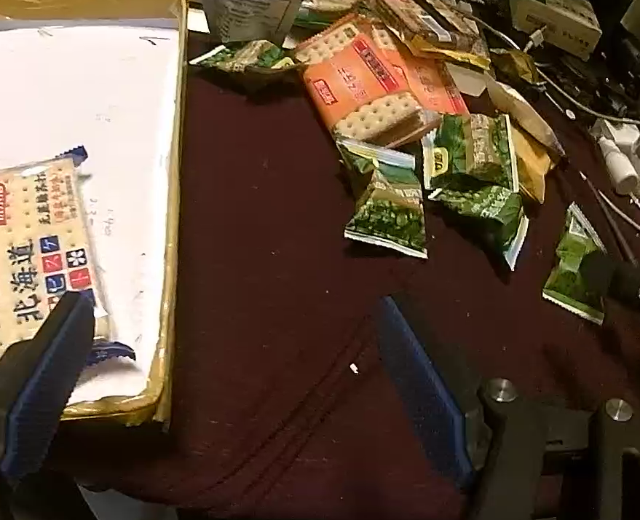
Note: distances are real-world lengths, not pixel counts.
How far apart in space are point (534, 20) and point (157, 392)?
467 millimetres

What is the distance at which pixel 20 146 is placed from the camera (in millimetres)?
209

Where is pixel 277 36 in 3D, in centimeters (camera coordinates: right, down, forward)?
(-2.7, -16.2, 29.6)

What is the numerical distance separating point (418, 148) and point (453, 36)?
8.9 cm

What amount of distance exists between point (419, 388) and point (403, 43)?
27.4 centimetres

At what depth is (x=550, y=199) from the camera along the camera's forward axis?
0.299 meters

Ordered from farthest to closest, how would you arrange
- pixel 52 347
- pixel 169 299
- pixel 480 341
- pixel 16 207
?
pixel 480 341
pixel 16 207
pixel 169 299
pixel 52 347

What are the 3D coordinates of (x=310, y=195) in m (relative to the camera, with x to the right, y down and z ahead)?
(-0.005, -0.035, 0.246)

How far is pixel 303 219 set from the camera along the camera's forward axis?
236 millimetres

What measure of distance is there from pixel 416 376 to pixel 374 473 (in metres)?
0.100

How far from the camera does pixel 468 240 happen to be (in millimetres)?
256

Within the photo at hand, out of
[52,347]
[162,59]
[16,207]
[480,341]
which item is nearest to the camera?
[52,347]

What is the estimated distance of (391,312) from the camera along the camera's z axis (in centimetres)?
10.9

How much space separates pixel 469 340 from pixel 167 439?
0.148 metres

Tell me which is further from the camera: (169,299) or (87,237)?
(87,237)

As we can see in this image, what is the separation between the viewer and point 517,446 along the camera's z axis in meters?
0.069

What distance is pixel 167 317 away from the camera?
0.474 feet

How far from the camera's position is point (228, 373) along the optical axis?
0.595 feet

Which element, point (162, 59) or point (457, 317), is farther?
point (162, 59)

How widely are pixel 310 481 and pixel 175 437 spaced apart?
0.184 ft

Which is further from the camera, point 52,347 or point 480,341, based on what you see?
point 480,341

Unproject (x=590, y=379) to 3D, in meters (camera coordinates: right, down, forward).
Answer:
(0.161, 0.076, 0.223)

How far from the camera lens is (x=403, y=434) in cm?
18.5
